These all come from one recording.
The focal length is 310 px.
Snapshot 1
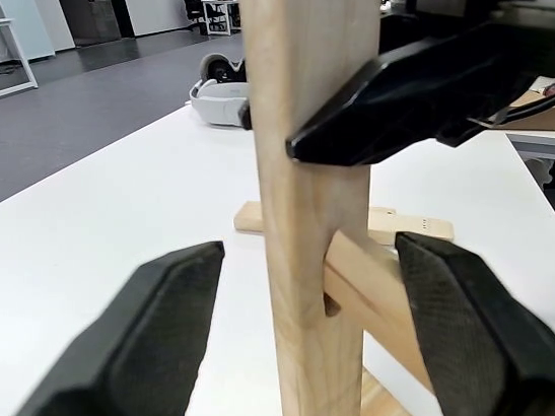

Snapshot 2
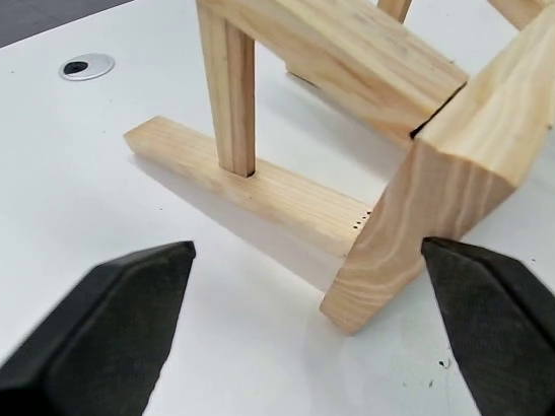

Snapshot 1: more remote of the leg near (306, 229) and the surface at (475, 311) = leg near (306, 229)
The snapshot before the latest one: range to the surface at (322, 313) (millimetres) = 117
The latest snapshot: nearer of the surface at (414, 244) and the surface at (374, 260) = surface at (414, 244)
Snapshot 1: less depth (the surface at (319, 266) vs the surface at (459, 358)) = surface at (459, 358)
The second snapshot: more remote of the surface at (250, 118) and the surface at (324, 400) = surface at (250, 118)
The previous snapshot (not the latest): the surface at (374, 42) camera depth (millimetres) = 101
